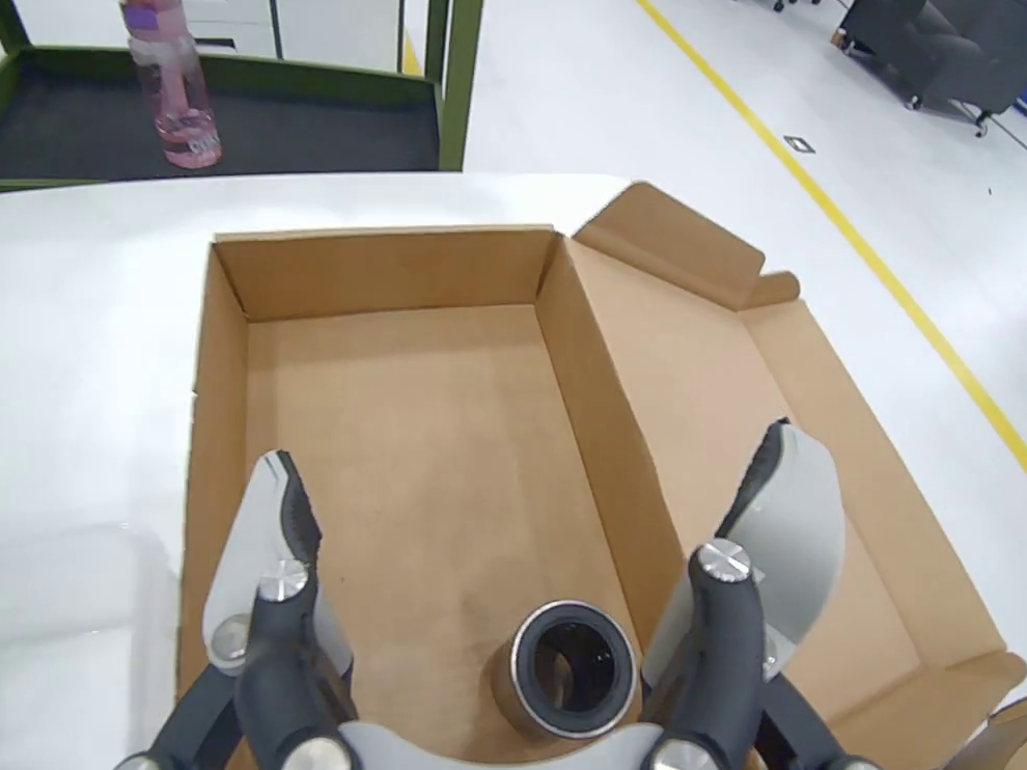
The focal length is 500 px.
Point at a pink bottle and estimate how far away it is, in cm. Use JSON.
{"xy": [164, 55], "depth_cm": 55.3}
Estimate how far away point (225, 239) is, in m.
0.281
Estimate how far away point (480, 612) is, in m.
0.269
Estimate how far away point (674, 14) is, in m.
2.540
